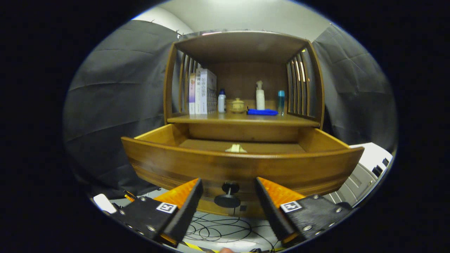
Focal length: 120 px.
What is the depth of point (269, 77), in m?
0.580
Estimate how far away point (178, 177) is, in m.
0.171
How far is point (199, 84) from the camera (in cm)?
49.4
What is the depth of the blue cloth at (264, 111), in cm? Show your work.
Real size ≈ 13.9 cm
Edges: (247, 111), (278, 112)
Size in pixels = √((278 − 247)² + (112 − 111)²) = 31 px
Depth = focal length × real size / size in pixels = 120 × 13.9 / 31 = 53.8 cm
